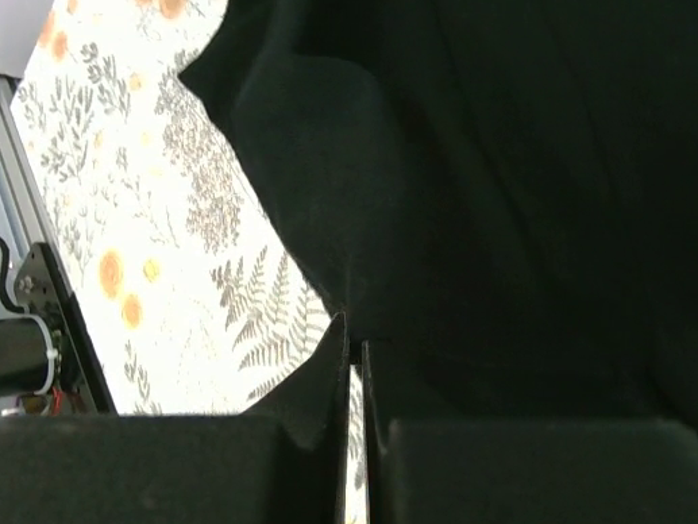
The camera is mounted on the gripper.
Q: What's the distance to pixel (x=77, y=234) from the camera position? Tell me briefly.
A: Depth: 439 millimeters.
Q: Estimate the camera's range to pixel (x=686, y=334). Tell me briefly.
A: Its depth is about 164 millimeters.
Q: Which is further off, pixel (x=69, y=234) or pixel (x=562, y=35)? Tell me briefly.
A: Pixel (x=69, y=234) is more distant.
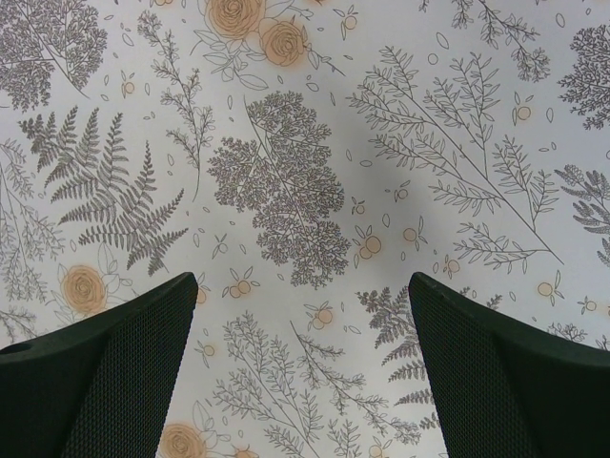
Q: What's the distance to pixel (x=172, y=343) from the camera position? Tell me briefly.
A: Depth: 124 millimeters.
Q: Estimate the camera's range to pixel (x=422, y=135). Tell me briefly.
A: Its depth is about 230 millimeters.
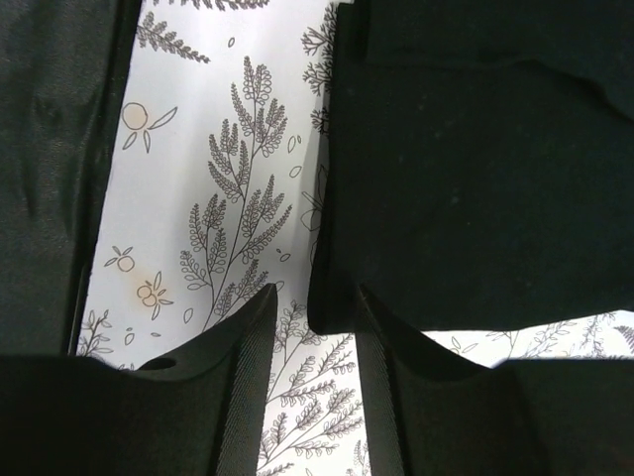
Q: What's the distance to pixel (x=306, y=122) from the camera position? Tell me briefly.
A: Depth: 145 millimeters.
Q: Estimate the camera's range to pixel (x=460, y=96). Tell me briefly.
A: Its depth is about 155 millimeters.
